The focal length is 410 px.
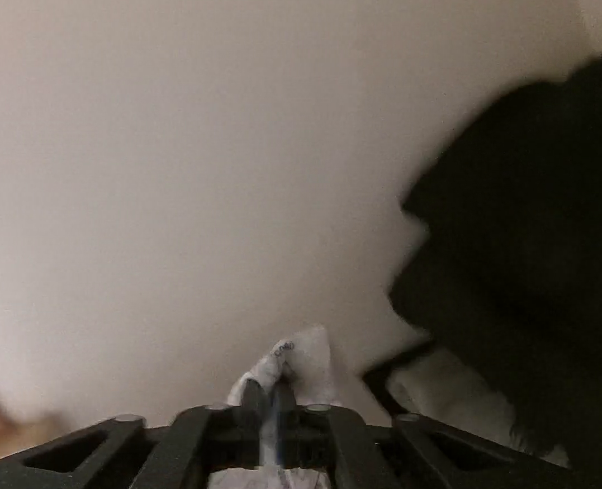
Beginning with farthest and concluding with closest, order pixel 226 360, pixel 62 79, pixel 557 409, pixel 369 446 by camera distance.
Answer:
pixel 226 360, pixel 62 79, pixel 557 409, pixel 369 446

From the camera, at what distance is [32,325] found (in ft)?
0.786

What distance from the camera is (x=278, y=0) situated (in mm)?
222

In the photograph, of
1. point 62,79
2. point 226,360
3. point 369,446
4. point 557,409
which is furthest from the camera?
point 226,360

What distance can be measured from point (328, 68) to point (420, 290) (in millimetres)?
148

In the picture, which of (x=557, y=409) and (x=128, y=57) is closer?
(x=557, y=409)

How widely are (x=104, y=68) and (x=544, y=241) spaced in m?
0.255

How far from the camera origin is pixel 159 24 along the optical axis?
21.4 centimetres

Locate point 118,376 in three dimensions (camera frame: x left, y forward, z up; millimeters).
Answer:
(126, 263, -90)

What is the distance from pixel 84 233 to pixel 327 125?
162mm

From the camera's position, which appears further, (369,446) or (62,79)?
(62,79)

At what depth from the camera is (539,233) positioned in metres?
0.184

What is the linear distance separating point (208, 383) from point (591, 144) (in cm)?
27.4

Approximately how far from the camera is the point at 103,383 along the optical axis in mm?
262

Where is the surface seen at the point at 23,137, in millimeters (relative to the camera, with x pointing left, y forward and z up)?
(168, 213, 71)

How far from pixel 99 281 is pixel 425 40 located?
0.260 metres

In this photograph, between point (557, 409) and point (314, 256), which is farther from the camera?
point (314, 256)

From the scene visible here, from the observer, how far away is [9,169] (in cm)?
21.6

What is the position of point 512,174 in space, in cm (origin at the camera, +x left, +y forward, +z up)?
(-11.2, 20.2, 3.9)

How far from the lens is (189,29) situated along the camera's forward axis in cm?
21.8

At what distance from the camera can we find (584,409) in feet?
0.484

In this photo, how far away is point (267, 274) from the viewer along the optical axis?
0.869 ft

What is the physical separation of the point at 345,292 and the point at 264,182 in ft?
0.295
